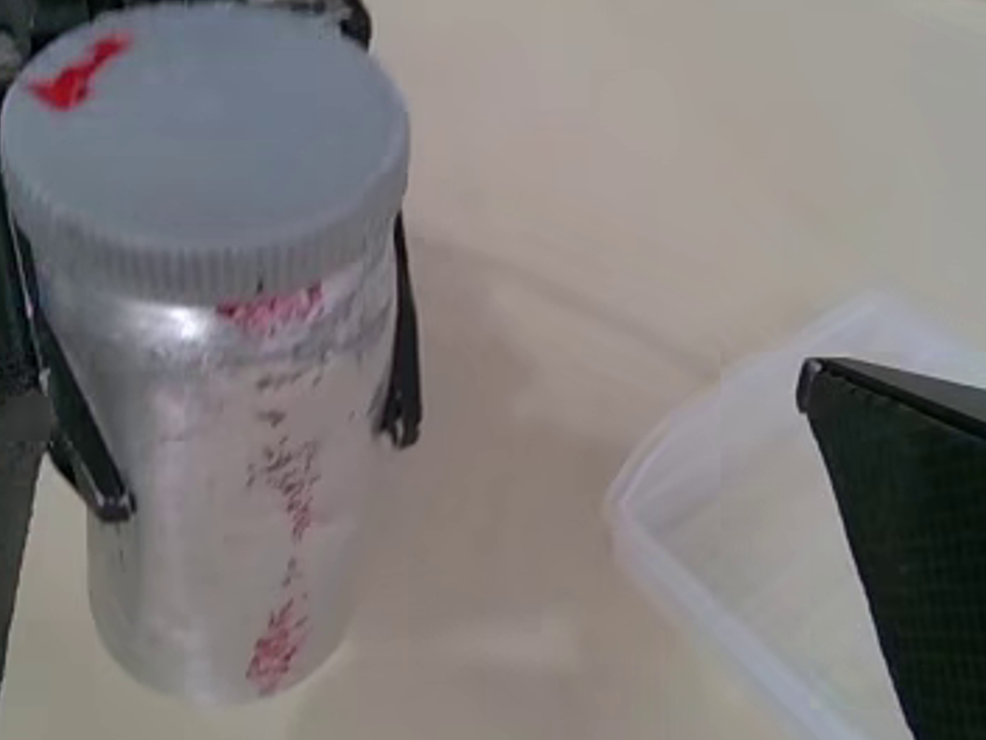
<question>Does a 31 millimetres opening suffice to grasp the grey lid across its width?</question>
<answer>Nope</answer>
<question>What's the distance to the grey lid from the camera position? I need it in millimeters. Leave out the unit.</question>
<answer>128</answer>
